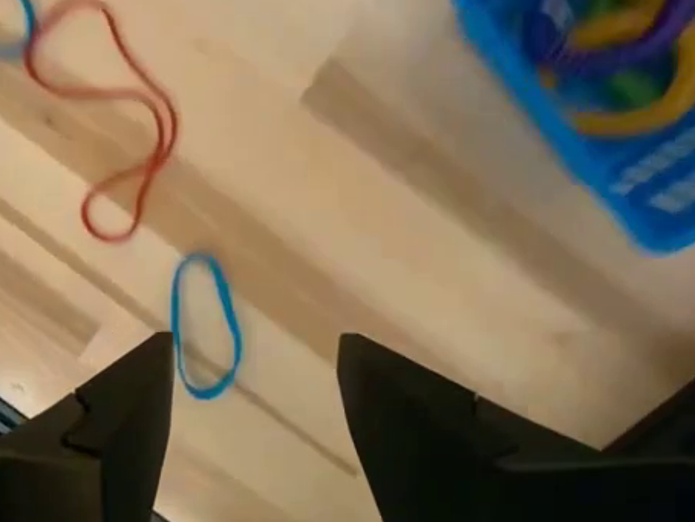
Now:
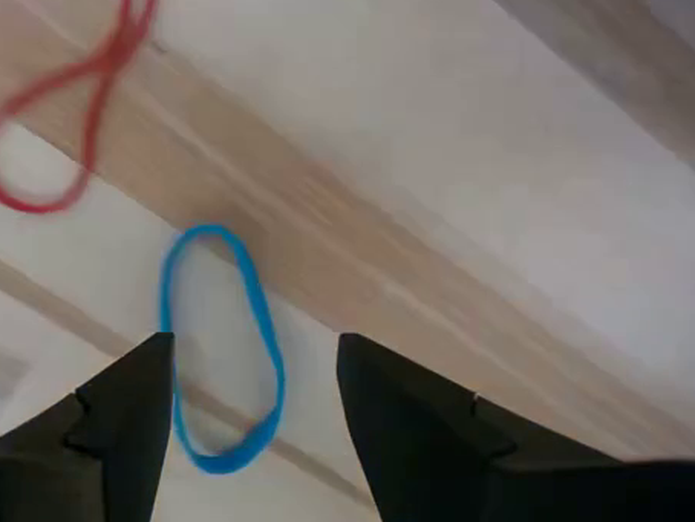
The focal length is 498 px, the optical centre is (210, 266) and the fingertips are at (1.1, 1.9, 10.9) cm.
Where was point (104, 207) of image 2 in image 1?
[145, 241]
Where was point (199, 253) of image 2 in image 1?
[194, 270]
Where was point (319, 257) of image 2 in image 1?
[259, 274]
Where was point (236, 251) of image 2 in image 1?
[213, 270]
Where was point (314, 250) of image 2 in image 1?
[257, 270]
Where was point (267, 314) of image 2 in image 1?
[230, 305]
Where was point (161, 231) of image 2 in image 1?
[174, 256]
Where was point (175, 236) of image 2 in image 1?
[181, 259]
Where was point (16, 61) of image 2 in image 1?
[103, 165]
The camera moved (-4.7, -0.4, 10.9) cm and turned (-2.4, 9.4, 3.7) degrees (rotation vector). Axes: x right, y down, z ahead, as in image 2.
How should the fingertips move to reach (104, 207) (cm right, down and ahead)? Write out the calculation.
In image 1: (145, 241)
Lens distortion: small
Without the rotation = (145, 241) rotated by (2.4, -9.4, -3.7) degrees = (57, 226)
Parallax in x = 57 - 104 = -47 px
Pixels from centre = 57 - 210 = -153 px
Depth = (focal length * move right - pixels from centre * move ahead) / parallax = (498 * (-4.7) - (-153) * 10.9) / (-47) = (-2340.6 - (-1667.7)) / (-47) = -672.9 / (-47) = 14.3 cm
Right of the camera = (x - centre x) * depth / focal length = (104 - 210) * 14.3 / 498 = -3.0 cm
Down from the camera = (y - centre y) * depth / focal length = (207 - 266) * 14.3 / 498 = -1.7 cm
From the fingertips = (right, down, depth) - fingertips = (-3.0, -1.7, 14.3) - (1.1, 1.9, 10.9) = (-4.1, -3.6, 3.4) cm
If I closed now, would that point be between the fingertips? no
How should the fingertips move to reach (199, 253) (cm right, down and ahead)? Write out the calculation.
In image 1: (194, 270)
Lens distortion: small
Without the rotation = (194, 270) rotated by (2.4, -9.4, -3.7) degrees = (111, 253)
Parallax in x = 111 - 199 = -88 px
Pixels from centre = 111 - 210 = -99 px
Depth = (focal length * move right - pixels from centre * move ahead) / parallax = (498 * (-4.7) - (-99) * 10.9) / (-88) = (-2340.6 - (-1079.1)) / (-88) = -1261.5 / (-88) = 14.3 cm
Right of the camera = (x - centre x) * depth / focal length = (199 - 210) * 14.3 / 498 = -0.3 cm
Down from the camera = (y - centre y) * depth / focal length = (253 - 266) * 14.3 / 498 = -0.4 cm
From the fingertips = (right, down, depth) - fingertips = (-0.3, -0.4, 14.3) - (1.1, 1.9, 10.9) = (-1.4, -2.3, 3.4) cm
If I closed now, would that point be between the fingertips? no
